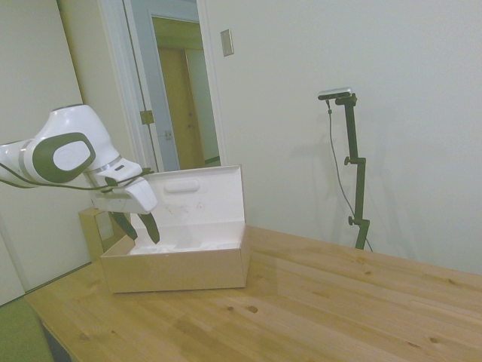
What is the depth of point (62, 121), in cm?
56.2
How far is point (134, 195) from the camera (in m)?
0.616
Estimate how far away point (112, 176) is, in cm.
60.6
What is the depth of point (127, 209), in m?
0.670
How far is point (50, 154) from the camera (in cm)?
51.7
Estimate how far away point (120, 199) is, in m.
0.663
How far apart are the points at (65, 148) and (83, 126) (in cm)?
6.8
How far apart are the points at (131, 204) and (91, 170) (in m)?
0.107
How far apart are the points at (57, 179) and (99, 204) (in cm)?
20.5
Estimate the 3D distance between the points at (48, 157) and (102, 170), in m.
0.114
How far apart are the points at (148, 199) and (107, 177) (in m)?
0.094
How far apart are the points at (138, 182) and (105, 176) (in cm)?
6.6
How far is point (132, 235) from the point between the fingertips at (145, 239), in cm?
4.2
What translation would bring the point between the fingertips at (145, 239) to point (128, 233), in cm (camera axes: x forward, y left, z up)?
0.6, 4.6, 1.4
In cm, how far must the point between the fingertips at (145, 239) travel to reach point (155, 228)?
6.2
